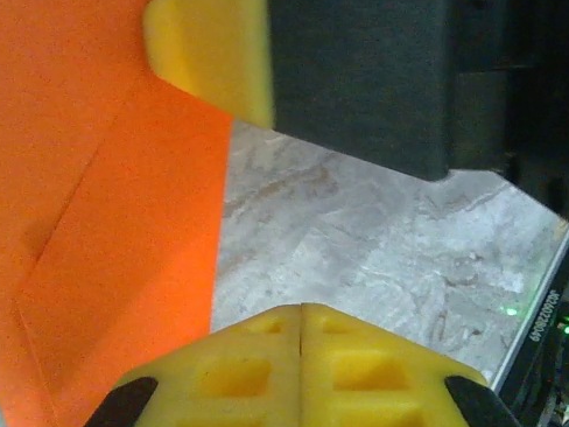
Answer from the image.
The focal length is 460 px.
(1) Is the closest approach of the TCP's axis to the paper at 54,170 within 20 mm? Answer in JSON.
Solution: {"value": false}
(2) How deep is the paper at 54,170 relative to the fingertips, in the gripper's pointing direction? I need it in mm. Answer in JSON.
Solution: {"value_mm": 16}
